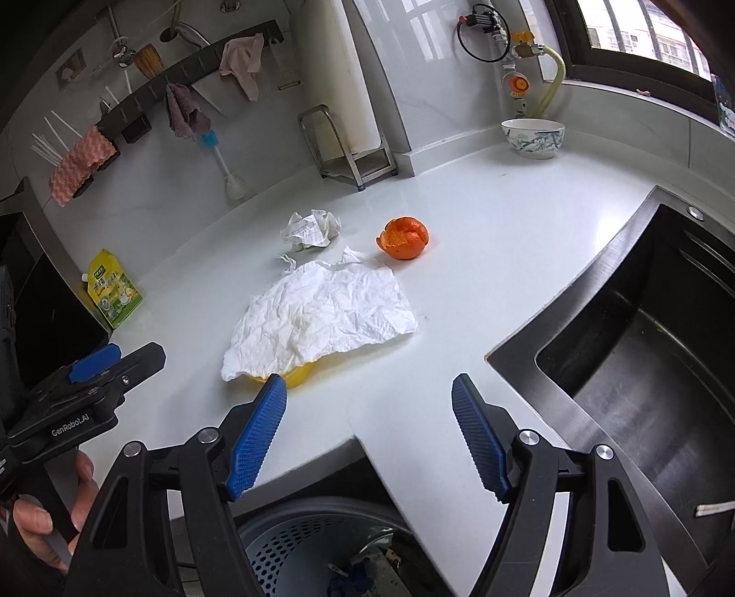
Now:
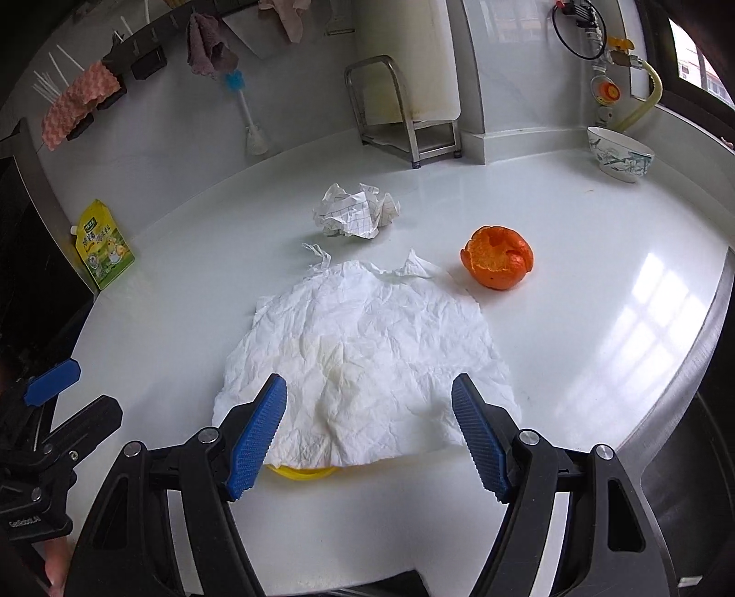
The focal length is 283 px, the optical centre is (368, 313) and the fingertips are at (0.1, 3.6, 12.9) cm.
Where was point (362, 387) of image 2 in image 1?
[313, 322]
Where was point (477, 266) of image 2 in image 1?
[387, 245]
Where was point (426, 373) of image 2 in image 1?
[353, 312]
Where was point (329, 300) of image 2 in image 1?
[295, 286]
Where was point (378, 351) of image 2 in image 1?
[324, 305]
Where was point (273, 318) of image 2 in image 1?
[260, 302]
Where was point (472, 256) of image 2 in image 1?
[383, 240]
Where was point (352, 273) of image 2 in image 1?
[310, 269]
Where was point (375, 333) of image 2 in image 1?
[323, 297]
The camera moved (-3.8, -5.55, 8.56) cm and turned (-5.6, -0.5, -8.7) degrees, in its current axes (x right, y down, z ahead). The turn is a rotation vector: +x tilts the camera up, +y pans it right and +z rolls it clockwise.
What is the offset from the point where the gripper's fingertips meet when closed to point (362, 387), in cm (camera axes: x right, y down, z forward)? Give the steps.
In image 1: (313, 322)
Lens distortion: small
With the camera's turn undone = (313, 322) rotated by (5.6, 0.5, 8.7) degrees = (317, 286)
Disparity in y = 286 - 387 = -101 px
Pixels from centre = 286 - 313 = -27 px
Depth = (focal length * move down - pixels from centre * move ahead) / disparity = (283 * (-5.55) - (-27) * 8.56) / (-101) = (-1570.65 - (-231.12)) / (-101) = -1339.53 / (-101) = 13.3 cm
Right of the camera = (x - centre x) * depth / focal length = (362 - 368) * 13.3 / 283 = -0.3 cm
Down from the camera = (y - centre y) * depth / focal length = (387 - 313) * 13.3 / 283 = 3.5 cm
From the fingertips = (right, down, depth) - fingertips = (-0.3, 3.5, 13.3) - (0.1, 3.6, 12.9) = (-0.4, -0.1, 0.4) cm
Between the fingers? yes
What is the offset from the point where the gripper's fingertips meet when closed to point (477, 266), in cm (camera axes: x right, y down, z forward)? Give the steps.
In image 1: (387, 245)
Lens distortion: too large to triangulate
Estimated depth ≈ 16.8 cm
Right of the camera ≈ 6.9 cm
Down from the camera ≈ -3.0 cm
From the fingertips = (right, down, depth) - fingertips = (6.9, -3.0, 16.8) - (0.1, 3.6, 12.9) = (6.8, -6.6, 3.9) cm
Between the fingers? no
